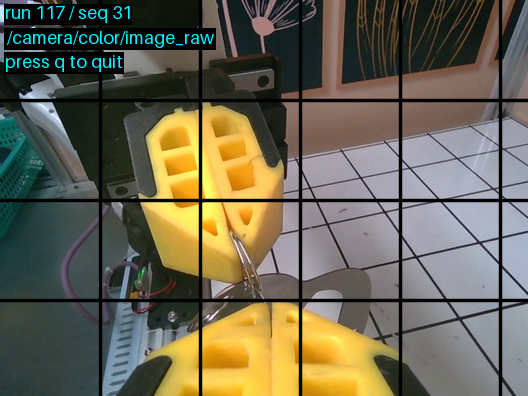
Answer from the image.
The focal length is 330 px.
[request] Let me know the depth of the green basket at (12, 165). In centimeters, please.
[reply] 61.8 centimetres.
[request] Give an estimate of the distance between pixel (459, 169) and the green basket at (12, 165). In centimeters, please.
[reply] 85.2 centimetres.
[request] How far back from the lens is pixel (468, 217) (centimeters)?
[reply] 51.8 centimetres.
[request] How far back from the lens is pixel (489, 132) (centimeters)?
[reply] 69.3 centimetres.
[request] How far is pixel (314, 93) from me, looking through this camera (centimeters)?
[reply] 69.4 centimetres.
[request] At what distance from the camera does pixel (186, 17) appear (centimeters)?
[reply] 12.2 centimetres.
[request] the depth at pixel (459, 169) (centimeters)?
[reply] 61.2 centimetres.
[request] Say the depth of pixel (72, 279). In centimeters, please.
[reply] 50.2 centimetres.
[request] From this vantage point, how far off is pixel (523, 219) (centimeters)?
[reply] 50.3 centimetres.
